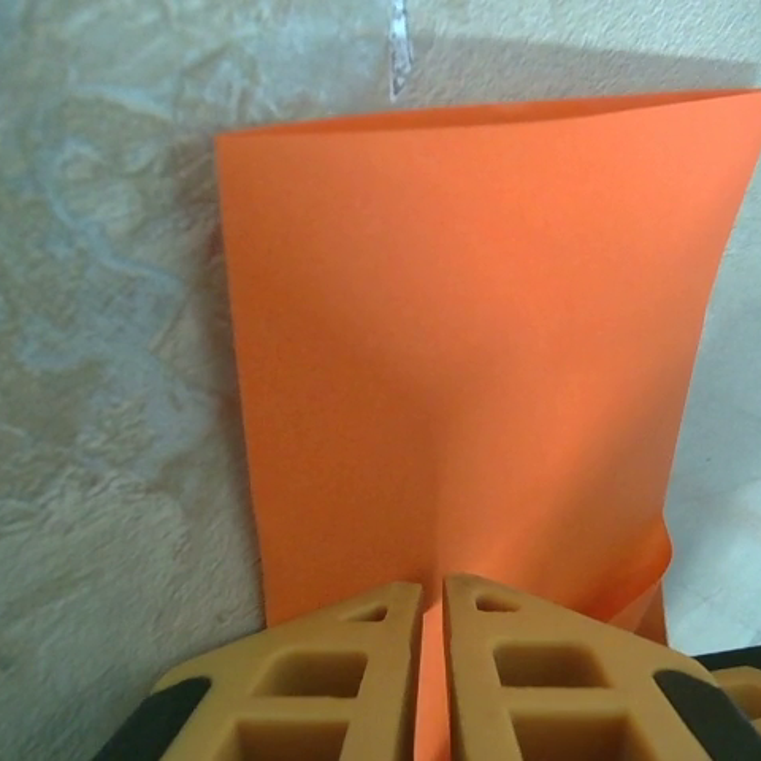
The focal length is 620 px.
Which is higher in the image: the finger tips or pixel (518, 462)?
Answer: Pixel (518, 462)
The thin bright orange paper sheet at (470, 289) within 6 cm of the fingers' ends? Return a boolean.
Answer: True
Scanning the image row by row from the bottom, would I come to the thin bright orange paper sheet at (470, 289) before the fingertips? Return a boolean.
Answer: False
